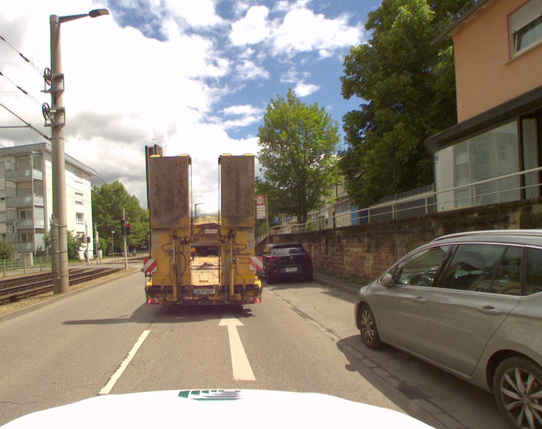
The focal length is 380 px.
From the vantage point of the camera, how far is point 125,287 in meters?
13.8

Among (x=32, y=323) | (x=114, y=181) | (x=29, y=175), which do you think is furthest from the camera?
(x=114, y=181)

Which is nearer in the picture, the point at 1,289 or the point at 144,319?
the point at 144,319

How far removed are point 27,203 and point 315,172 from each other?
32.9 m

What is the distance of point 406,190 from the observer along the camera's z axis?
1843 centimetres

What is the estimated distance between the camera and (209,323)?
298 inches

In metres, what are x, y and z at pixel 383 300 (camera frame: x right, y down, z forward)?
(1.39, 1.11, 5.23)

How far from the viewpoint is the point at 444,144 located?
1375 centimetres

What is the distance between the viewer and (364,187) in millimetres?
18228

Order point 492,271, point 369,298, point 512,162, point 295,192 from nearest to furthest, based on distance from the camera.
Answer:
1. point 492,271
2. point 369,298
3. point 512,162
4. point 295,192

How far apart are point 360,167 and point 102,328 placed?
15212 millimetres

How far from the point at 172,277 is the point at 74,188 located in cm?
4656

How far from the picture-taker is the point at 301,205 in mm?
25674

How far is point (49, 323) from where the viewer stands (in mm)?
6928

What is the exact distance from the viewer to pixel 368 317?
19.1 ft

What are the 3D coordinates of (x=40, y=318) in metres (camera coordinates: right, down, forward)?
(-5.03, 2.22, 7.47)

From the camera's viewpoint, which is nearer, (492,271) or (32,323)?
(492,271)

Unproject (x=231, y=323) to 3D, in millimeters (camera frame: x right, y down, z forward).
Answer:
(-852, 2169, 7596)

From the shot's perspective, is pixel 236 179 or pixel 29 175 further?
pixel 29 175

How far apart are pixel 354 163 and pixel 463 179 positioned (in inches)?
297

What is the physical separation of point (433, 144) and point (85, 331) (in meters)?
12.4

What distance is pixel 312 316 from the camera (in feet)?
26.7

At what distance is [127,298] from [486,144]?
1116 cm
